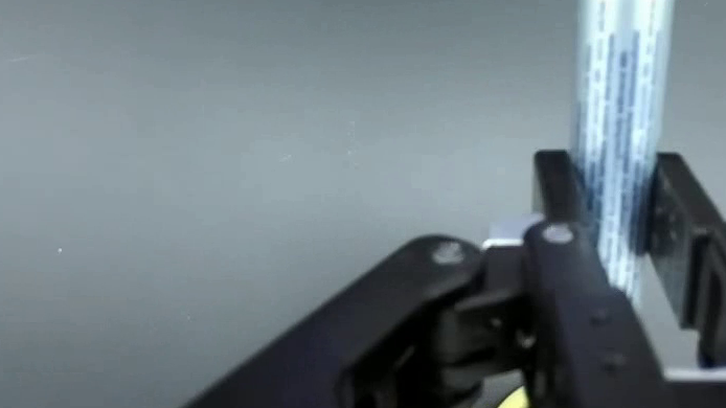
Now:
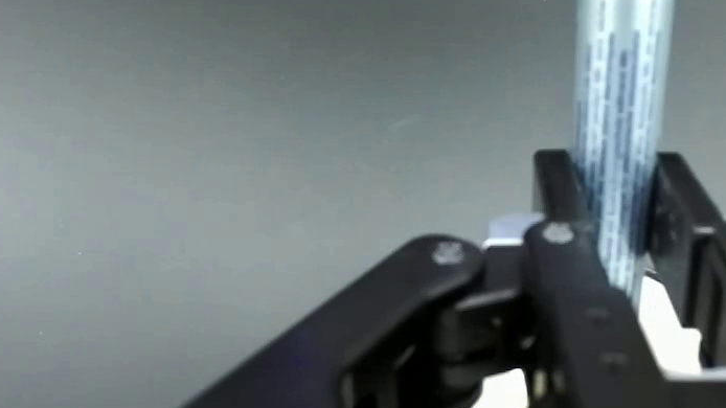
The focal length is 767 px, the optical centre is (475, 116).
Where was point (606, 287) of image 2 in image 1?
on the gripper
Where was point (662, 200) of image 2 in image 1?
on the gripper
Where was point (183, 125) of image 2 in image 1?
[264, 199]
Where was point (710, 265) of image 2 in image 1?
on the gripper
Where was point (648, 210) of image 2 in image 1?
on the gripper
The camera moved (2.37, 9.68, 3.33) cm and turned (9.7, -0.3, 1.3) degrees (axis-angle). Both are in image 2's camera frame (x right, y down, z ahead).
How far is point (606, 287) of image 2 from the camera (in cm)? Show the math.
Same point in image 1: it moves with the camera, so can't triangulate
Depth by eye ~ 10.7 cm
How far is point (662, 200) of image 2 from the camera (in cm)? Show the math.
Same point in image 1: it moves with the camera, so can't triangulate
Depth by eye ~ 15.7 cm
